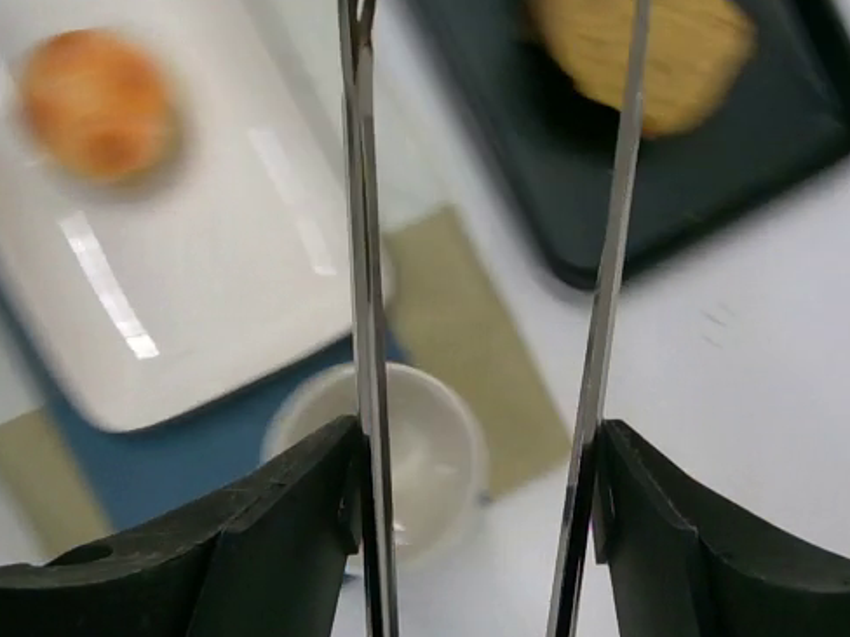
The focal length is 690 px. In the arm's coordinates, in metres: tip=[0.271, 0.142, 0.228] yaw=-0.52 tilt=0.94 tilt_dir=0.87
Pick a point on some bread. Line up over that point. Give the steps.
Bread: at (96, 98)
Going straight down, the gripper lands at: (414, 407)
Error right in the image: about -0.134 m
Error up in the image: about 0.131 m
Image right, in the arm's axes = (cos(yaw), sin(yaw)) = (cos(-0.52), sin(-0.52)) = (0.868, -0.497)
Image up, in the arm's axes = (-sin(yaw), cos(yaw)) = (0.497, 0.868)
Move = error right * image right + error up * image up = -0.134 * (0.868, -0.497) + 0.131 * (0.497, 0.868) = (-0.051, 0.180) m
Target = tip + move = (0.271, 0.142) + (-0.051, 0.180) = (0.220, 0.322) m
Length of the move = sqrt((-0.051)^2 + 0.180^2) = 0.187 m
Lined up before moving (within 0.02 m)? 0.187 >= 0.02, so no
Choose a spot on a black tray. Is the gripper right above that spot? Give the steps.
Black tray: at (796, 113)
Going straight down, the gripper lands at: (414, 407)
Error right in the image: about 0.243 m
Error up in the image: about 0.177 m
Image right, in the arm's axes = (cos(yaw), sin(yaw)) = (cos(-0.52), sin(-0.52)) = (0.868, -0.497)
Image up, in the arm's axes = (-sin(yaw), cos(yaw)) = (0.497, 0.868)
Move = error right * image right + error up * image up = 0.243 * (0.868, -0.497) + 0.177 * (0.497, 0.868) = (0.299, 0.033) m
Target = tip + move = (0.271, 0.142) + (0.299, 0.033) = (0.570, 0.175) m
Length of the move = sqrt(0.299^2 + 0.033^2) = 0.301 m
Lined up (within 0.02 m)? 0.301 >= 0.02, so no
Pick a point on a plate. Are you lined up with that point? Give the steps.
Plate: at (166, 293)
Going straight down, the gripper lands at: (414, 407)
Error right in the image: about -0.110 m
Error up in the image: about 0.051 m
Image right, in the arm's axes = (cos(yaw), sin(yaw)) = (cos(-0.52), sin(-0.52)) = (0.868, -0.497)
Image up, in the arm's axes = (-sin(yaw), cos(yaw)) = (0.497, 0.868)
Move = error right * image right + error up * image up = -0.110 * (0.868, -0.497) + 0.051 * (0.497, 0.868) = (-0.070, 0.099) m
Target = tip + move = (0.271, 0.142) + (-0.070, 0.099) = (0.201, 0.241) m
Length of the move = sqrt((-0.070)^2 + 0.099^2) = 0.121 m
Lined up (within 0.02 m)? 0.121 >= 0.02, so no
